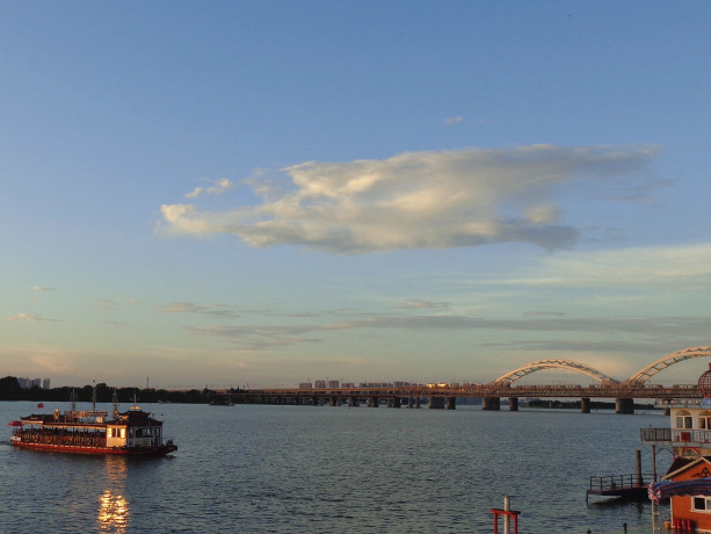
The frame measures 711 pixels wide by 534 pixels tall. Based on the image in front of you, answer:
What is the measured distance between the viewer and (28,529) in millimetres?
50945

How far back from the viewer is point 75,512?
59.9m

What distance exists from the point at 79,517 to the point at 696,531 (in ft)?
154

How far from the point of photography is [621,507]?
2949 inches

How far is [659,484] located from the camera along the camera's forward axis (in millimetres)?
48423

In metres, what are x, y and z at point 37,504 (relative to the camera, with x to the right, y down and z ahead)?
(-30.30, 22.59, 63.39)

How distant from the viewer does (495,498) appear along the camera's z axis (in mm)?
72831

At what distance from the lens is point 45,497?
223ft

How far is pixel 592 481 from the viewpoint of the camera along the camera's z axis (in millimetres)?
79688

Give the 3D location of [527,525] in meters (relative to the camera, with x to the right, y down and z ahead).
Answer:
(13.81, 21.24, 59.37)

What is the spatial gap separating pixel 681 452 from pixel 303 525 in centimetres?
3187

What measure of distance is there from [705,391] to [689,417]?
17.2 m

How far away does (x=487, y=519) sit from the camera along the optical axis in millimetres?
60496

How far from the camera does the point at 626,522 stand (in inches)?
2537

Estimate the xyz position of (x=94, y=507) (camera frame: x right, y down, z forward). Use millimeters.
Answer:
(-24552, 22591, 63077)
